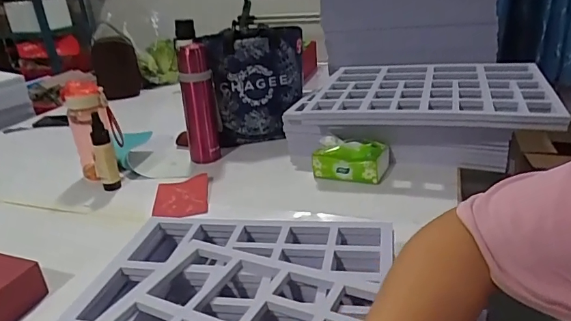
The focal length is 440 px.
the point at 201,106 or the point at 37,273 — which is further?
the point at 201,106

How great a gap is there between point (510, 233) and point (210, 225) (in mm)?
402

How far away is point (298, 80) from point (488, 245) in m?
0.707

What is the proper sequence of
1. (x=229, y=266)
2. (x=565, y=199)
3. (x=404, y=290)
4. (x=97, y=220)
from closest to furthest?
(x=565, y=199) → (x=404, y=290) → (x=229, y=266) → (x=97, y=220)

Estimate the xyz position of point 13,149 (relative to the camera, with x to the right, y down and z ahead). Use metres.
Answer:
(-0.751, -0.031, 1.220)

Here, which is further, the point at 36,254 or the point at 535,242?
the point at 36,254

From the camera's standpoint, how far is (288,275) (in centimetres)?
48.6

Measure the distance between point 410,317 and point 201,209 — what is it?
0.549 metres

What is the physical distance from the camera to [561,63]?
1845 mm

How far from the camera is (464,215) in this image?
0.362 m

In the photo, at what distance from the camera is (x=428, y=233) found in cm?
37.2

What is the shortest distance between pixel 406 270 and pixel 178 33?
1425 mm

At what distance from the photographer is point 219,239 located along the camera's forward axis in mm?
626

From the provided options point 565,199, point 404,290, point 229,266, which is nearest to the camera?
point 565,199

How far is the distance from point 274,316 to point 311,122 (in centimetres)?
43.1

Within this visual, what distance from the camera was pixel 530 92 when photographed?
777 millimetres

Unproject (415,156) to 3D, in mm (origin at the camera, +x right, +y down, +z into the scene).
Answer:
(247, -7, 841)

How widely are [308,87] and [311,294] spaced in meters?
0.872

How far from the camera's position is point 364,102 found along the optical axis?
2.618ft

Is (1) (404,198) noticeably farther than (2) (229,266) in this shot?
Yes

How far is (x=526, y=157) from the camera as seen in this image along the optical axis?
1.819 meters

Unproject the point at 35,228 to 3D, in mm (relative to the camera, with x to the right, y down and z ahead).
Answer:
(-499, 136, 883)

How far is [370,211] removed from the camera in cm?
70.6
